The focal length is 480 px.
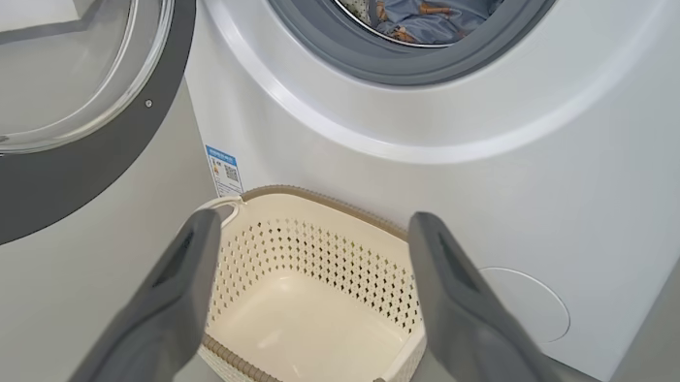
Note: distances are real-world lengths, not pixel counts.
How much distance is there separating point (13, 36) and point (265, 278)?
0.40 m

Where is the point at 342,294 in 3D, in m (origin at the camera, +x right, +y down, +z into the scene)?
(0.003, 0.128, 0.613)

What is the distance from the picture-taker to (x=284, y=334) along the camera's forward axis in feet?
1.91

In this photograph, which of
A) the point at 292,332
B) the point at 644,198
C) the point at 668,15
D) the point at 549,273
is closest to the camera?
the point at 668,15

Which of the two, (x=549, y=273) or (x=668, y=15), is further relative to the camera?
(x=549, y=273)

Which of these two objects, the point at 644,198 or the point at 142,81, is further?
the point at 142,81

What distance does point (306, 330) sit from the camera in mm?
584

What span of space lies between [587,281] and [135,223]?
624 millimetres

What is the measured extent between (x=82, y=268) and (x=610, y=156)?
0.66 metres

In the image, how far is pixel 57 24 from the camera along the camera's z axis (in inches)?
15.70

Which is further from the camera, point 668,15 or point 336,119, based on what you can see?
point 336,119

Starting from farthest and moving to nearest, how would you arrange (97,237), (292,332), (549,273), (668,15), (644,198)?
(97,237) → (292,332) → (549,273) → (644,198) → (668,15)

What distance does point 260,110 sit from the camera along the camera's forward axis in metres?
0.57

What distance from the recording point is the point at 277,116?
0.56m

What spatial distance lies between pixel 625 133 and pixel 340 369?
363mm

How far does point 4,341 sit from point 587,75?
69.3 centimetres

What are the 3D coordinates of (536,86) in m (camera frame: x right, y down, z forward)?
(0.154, -0.082, 0.383)

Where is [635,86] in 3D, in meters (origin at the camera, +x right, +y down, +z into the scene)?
(0.195, -0.069, 0.324)

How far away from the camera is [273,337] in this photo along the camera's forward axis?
0.58 metres

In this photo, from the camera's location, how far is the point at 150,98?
19.75 inches

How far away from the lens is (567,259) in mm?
427

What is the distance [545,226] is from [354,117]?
0.696ft

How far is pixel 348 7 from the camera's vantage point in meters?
0.55
